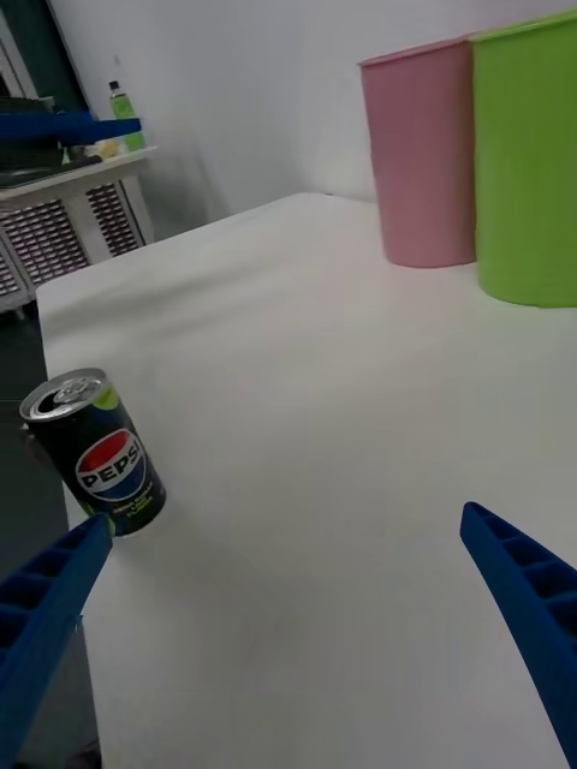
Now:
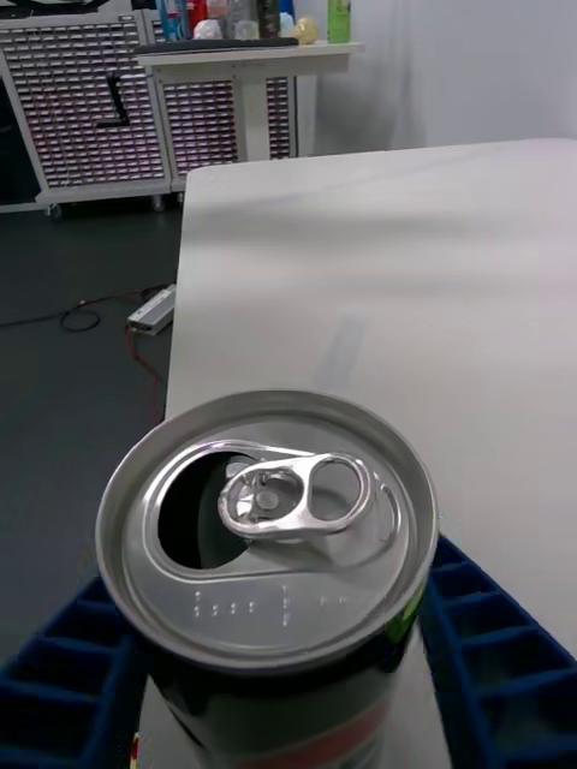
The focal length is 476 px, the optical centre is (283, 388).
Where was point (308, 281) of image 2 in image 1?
[130, 340]
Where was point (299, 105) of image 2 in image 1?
[128, 196]
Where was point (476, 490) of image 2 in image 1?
[214, 409]
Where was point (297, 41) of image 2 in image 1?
[100, 158]
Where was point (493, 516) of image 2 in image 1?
[220, 415]
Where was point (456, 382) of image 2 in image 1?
[211, 366]
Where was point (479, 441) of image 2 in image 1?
[218, 389]
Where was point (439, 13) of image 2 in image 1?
[204, 118]
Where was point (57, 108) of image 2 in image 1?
out of view
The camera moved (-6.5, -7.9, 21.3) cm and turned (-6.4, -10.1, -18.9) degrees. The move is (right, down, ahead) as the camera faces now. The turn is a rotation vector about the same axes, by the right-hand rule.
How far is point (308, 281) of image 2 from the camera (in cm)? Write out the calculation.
In image 1: (130, 340)
Lens distortion: small
With the camera's turn undone = (130, 340) rotated by (6.4, 10.1, 18.9) degrees = (246, 256)
Shift in x = 246 − 308 = -62 px
Pixels from centre = 246 − 283 = -37 px
Depth = (focal length × move right − pixels from centre × move ahead) ÷ shift = (476 × (-6.5) − (-37) × 21.3) ÷ (-62) = (-3094 − (-788.1)) ÷ (-62) = -2305.9 ÷ (-62) = 37.2 cm
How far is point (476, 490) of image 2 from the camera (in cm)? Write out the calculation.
In image 1: (214, 409)
Lens distortion: small
With the camera's turn undone = (214, 409) rotated by (6.4, 10.1, 18.9) degrees = (303, 347)
Shift in x = 303 − 476 = -173 px
Pixels from centre = 303 − 283 = 20 px
Depth = (focal length × move right − pixels from centre × move ahead) ÷ shift = (476 × (-6.5) − 20 × 21.3) ÷ (-173) = (-3094 − 426) ÷ (-173) = -3520 ÷ (-173) = 20.3 cm
